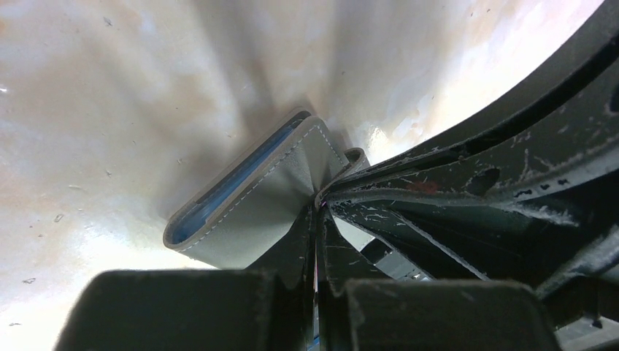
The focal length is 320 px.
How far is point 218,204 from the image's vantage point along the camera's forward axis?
0.125 meters

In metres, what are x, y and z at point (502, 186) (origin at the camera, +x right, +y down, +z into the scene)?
(0.043, 0.003, 0.071)

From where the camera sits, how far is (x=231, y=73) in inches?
4.10

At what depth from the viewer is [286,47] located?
0.109 meters

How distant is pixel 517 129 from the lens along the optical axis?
3.29 inches

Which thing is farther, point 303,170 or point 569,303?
point 303,170

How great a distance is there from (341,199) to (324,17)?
7.0 cm

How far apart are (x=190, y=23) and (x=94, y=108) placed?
3.6 cm

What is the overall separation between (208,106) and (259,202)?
0.043 metres

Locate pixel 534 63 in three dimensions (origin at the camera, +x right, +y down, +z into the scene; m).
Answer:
(0.154, -0.078, 0.218)

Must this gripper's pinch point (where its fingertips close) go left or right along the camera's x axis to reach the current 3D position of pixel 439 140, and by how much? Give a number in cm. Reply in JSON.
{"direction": "right", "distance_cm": 4.2}

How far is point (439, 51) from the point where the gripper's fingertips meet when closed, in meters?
0.102

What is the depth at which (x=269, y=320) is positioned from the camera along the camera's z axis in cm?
3.2

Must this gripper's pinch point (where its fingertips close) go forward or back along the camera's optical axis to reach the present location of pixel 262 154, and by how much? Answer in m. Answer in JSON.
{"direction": "back", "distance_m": 0.024}

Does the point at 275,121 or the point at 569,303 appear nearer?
the point at 569,303

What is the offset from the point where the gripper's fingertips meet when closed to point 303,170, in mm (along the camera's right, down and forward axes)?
(-5, -21, -16)

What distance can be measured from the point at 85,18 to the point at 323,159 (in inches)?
3.56

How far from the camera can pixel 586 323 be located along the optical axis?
0.070m

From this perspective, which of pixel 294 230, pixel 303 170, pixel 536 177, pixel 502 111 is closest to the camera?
pixel 536 177

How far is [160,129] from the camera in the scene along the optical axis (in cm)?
10.2

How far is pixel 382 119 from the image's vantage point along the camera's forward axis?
0.162m

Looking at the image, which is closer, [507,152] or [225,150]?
[507,152]

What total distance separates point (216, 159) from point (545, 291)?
0.366 ft

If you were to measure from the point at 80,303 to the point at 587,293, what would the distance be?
95 millimetres

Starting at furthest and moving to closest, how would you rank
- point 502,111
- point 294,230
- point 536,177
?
1. point 294,230
2. point 502,111
3. point 536,177

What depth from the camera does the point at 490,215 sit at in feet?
0.308

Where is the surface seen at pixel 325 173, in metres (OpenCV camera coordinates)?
(0.005, -0.001, 0.142)
